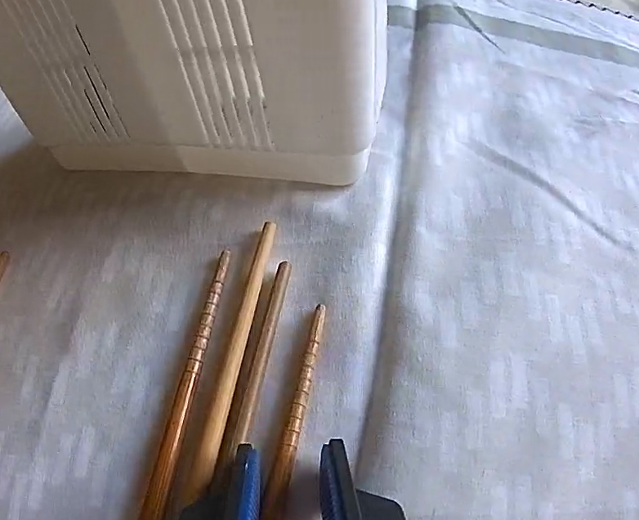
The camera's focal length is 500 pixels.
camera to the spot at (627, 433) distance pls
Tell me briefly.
12.0 centimeters from the camera.
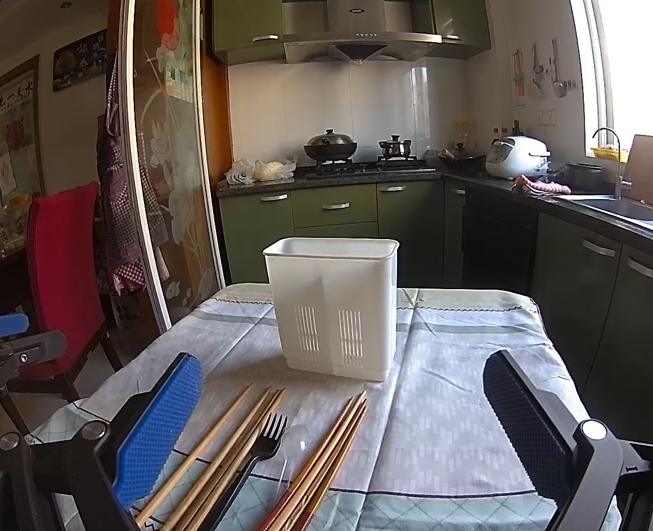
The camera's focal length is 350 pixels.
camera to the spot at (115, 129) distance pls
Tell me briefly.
107.7 centimeters from the camera.
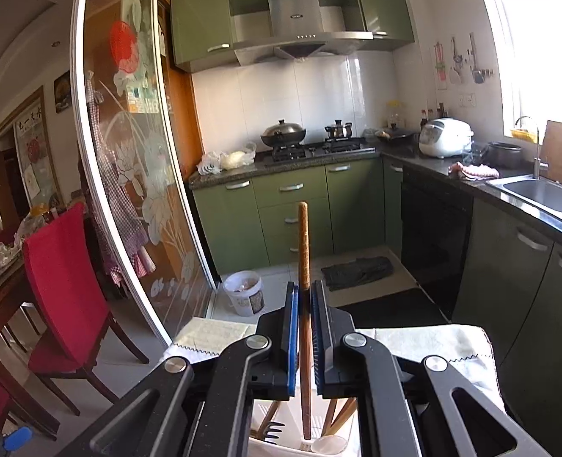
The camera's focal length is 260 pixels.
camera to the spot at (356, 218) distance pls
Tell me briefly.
177.3 centimeters from the camera.
